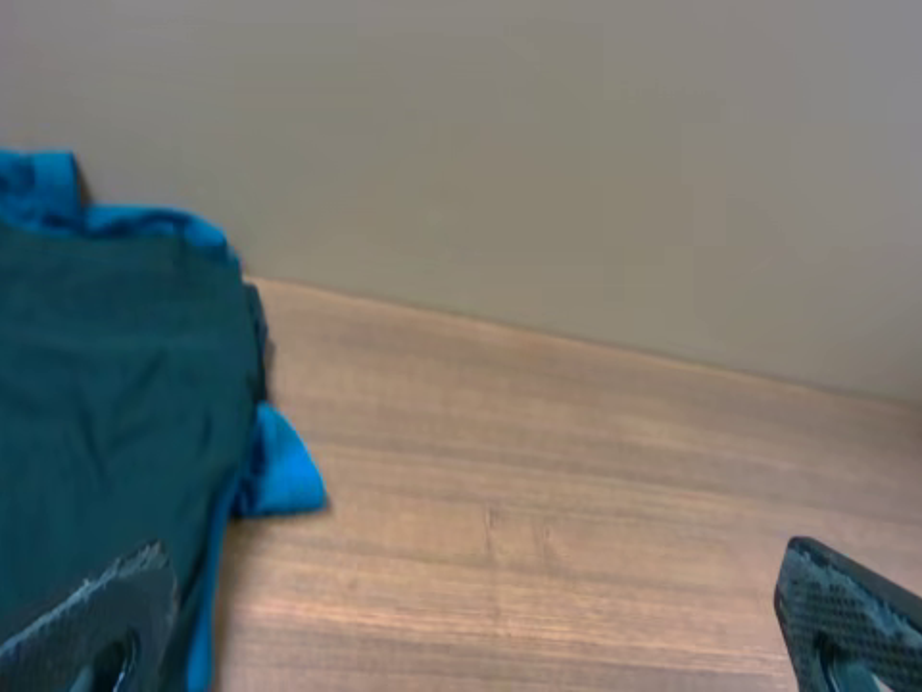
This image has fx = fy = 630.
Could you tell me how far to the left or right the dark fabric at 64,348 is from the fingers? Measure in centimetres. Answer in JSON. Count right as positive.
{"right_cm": -23.6}

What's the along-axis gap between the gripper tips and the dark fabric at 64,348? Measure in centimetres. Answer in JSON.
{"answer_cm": 24.3}

